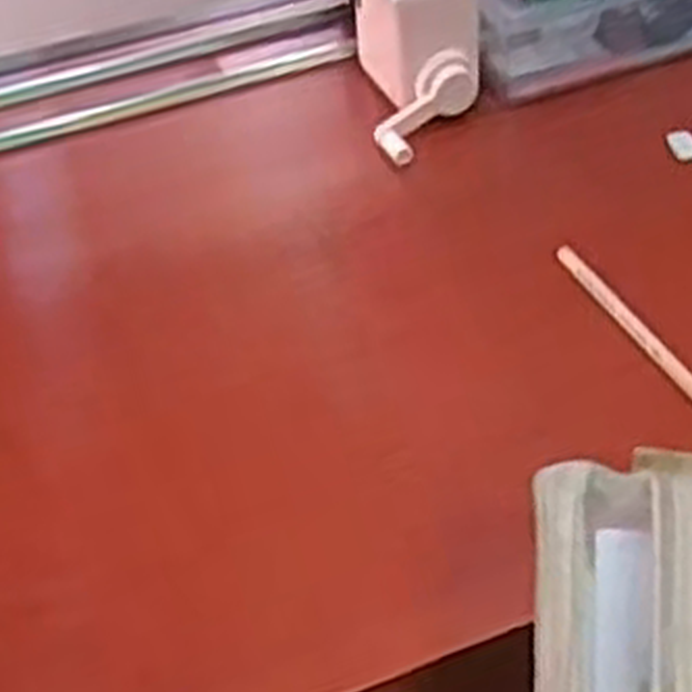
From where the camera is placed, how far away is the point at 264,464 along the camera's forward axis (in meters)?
0.57

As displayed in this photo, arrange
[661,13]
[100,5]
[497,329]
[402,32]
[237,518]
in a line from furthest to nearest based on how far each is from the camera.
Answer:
[100,5], [661,13], [402,32], [497,329], [237,518]

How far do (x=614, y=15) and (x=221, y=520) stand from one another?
39.7 centimetres

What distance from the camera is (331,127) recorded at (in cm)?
73.2

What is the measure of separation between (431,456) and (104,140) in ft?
0.86

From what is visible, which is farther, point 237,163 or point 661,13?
point 661,13

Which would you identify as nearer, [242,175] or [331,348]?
[331,348]

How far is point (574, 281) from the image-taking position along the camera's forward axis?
622 mm

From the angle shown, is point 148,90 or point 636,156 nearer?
point 636,156

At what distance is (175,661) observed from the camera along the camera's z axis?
49.6 centimetres

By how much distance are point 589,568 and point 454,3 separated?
0.39 m

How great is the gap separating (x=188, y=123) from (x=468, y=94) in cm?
15.2

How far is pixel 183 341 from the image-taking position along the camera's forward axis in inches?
24.46

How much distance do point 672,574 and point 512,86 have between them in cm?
42.4

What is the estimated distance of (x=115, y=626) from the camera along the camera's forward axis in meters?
0.51

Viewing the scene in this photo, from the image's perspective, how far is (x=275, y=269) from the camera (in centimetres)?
65.5

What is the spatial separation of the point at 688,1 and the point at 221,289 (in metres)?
0.34

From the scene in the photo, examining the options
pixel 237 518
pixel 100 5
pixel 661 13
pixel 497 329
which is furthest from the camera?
pixel 100 5

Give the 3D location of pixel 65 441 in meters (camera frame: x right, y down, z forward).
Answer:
(-0.123, 0.042, 0.580)

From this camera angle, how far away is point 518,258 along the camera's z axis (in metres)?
0.64

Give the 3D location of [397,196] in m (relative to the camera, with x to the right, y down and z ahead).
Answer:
(0.027, -0.077, 0.687)

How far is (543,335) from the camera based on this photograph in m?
0.60

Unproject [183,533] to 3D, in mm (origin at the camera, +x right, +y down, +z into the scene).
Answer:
(-67, 77, 544)
